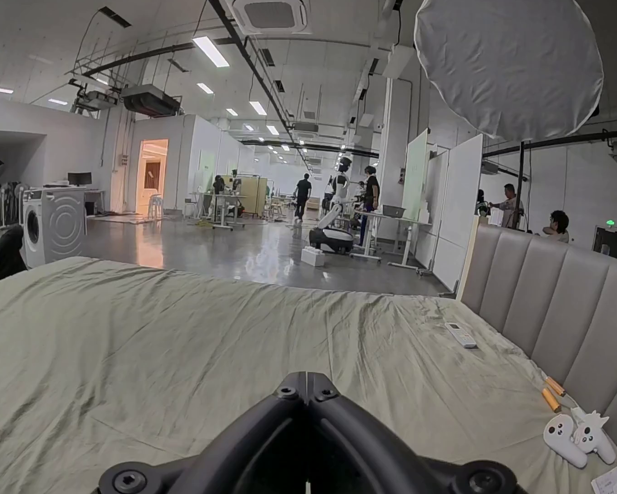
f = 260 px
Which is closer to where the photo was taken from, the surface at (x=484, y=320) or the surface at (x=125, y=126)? surface at (x=484, y=320)
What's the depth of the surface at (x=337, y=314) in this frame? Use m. 0.79
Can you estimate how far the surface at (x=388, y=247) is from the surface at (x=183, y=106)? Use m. 6.88
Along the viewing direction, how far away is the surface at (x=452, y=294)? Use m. 2.49
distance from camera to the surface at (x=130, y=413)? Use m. 0.29
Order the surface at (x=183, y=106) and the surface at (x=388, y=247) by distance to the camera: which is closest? surface at (x=388, y=247)
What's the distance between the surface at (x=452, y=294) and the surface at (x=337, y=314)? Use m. 2.28
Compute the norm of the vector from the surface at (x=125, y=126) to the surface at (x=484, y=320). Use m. 8.73
